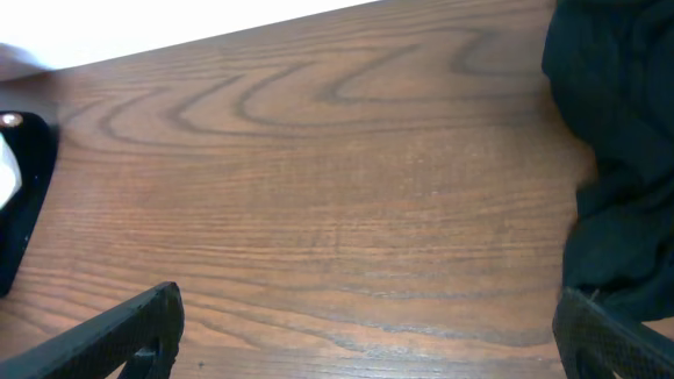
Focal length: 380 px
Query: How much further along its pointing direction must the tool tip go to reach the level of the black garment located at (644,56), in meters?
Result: Roughly 0.217 meters
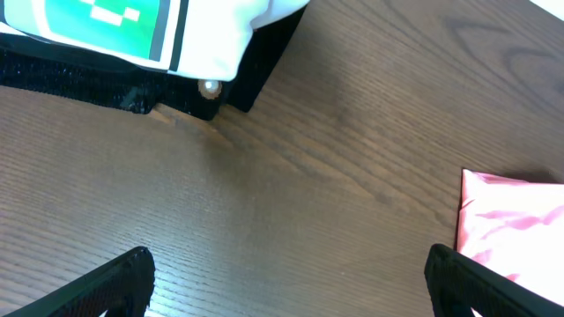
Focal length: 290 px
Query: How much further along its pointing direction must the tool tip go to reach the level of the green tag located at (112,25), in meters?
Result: Roughly 0.136 meters
